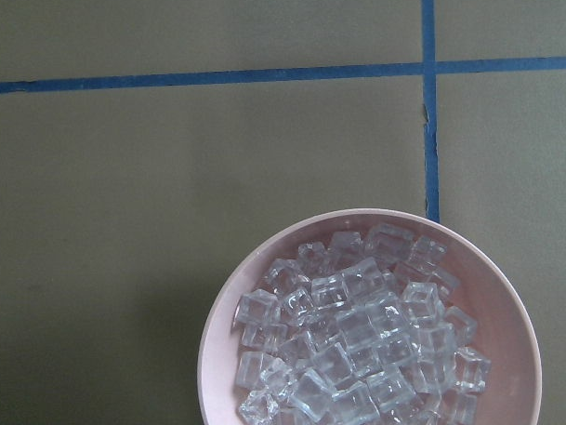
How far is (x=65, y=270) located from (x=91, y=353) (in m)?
0.075

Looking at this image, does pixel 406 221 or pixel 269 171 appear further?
pixel 269 171

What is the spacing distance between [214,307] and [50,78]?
25.9cm

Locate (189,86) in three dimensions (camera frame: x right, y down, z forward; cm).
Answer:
(-7.9, -10.6, 36.2)

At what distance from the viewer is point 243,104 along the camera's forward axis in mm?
360

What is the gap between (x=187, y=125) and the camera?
0.362 m

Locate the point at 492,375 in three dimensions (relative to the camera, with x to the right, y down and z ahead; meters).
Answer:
(0.142, 0.110, 0.290)

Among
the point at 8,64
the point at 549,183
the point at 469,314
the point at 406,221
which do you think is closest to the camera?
the point at 406,221

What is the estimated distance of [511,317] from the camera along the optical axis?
0.261 metres

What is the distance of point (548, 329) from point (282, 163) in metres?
0.254

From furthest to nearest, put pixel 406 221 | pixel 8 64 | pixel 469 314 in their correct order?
pixel 8 64
pixel 469 314
pixel 406 221

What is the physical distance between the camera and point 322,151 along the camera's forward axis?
35.6cm

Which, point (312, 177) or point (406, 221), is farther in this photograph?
point (312, 177)

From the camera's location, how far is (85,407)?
365 mm

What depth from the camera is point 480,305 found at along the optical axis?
11.46 inches

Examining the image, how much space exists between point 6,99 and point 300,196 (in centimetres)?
26.8

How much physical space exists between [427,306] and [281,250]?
0.346 feet

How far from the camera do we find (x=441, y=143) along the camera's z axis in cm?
35.0

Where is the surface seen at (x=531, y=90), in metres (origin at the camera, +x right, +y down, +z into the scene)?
(0.200, -0.098, 0.345)

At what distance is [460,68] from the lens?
1.145 ft

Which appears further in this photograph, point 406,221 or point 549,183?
point 549,183

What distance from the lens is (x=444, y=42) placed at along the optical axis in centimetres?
35.0

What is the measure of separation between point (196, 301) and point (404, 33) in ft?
0.921
